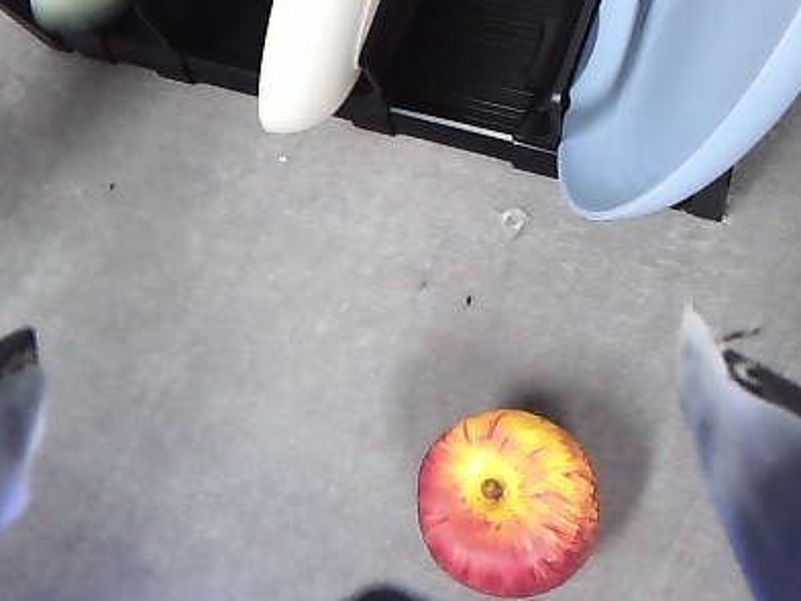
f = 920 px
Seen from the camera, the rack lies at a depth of 48.4 cm.
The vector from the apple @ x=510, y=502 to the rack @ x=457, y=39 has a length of 23.9 cm.
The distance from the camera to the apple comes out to 34.8 cm.
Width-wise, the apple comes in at 6.8 cm.
